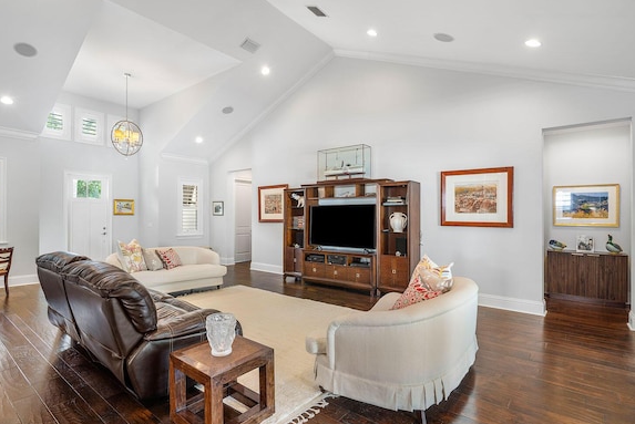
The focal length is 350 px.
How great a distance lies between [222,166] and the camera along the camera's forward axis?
8.79 metres

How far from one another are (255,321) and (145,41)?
450 cm

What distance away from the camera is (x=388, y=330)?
7.32ft

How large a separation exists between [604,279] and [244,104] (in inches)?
268

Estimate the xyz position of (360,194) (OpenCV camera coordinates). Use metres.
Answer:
(0.74, -0.31, 6.11)

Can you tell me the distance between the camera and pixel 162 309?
9.53 ft

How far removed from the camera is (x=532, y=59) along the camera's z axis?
422cm

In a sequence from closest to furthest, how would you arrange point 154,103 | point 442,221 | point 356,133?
point 442,221 → point 356,133 → point 154,103

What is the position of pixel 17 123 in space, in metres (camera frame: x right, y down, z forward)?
(-5.28, -1.56, 5.97)

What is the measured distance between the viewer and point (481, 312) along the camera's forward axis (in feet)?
15.4

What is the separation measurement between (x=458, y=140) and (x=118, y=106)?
24.6ft

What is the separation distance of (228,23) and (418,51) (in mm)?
2841

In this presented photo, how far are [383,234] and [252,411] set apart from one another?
394 cm

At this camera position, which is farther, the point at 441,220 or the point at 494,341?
the point at 441,220

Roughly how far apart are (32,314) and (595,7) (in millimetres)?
6600

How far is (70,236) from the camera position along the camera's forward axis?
725cm

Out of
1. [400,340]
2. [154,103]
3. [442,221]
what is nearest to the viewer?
[400,340]

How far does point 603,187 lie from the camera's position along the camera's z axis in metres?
5.44

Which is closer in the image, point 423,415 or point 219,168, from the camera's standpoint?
point 423,415

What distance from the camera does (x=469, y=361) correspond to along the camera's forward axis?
283 cm

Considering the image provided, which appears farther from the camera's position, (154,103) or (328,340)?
(154,103)

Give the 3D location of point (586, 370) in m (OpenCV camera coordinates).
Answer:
(2.25, 1.33, 3.00)

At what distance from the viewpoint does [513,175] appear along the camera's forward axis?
4.86m
